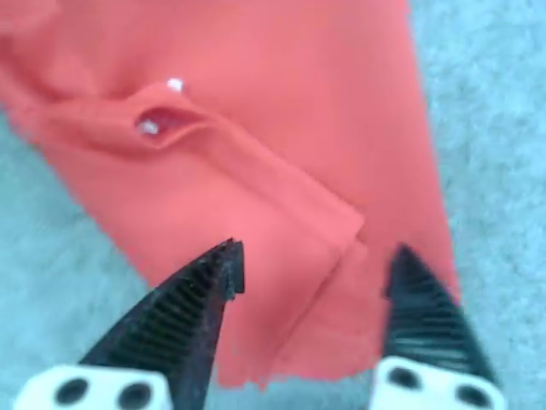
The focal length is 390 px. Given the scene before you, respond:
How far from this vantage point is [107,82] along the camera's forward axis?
14.1 centimetres

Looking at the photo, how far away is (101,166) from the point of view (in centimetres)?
14.4

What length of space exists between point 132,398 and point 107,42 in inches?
4.50

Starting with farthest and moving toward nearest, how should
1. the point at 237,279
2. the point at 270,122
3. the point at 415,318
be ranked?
1. the point at 270,122
2. the point at 237,279
3. the point at 415,318

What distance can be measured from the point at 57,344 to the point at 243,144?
13.8cm

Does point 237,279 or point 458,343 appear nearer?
point 458,343

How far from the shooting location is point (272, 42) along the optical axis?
0.137m

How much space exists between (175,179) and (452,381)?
0.111m

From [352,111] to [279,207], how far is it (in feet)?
0.159

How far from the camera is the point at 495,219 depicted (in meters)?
0.176

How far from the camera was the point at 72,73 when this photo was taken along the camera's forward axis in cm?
13.9

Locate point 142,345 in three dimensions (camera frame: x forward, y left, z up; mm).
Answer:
(86, 28, -32)

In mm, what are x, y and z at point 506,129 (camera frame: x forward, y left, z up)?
(158, -96, 29)

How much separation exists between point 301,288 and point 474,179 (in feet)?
0.289

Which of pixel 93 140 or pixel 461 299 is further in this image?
pixel 461 299

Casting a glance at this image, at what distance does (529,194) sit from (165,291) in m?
0.160

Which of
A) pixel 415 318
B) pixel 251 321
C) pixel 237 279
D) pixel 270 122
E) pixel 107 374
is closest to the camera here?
pixel 107 374

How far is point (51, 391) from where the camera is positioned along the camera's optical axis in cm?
7.1

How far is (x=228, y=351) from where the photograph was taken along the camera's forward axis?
7.54 inches

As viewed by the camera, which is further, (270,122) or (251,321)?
(251,321)

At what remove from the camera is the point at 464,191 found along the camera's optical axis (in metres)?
0.169

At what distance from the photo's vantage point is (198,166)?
0.148m

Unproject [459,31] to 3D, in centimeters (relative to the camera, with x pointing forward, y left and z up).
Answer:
(14.1, -6.9, 6.1)
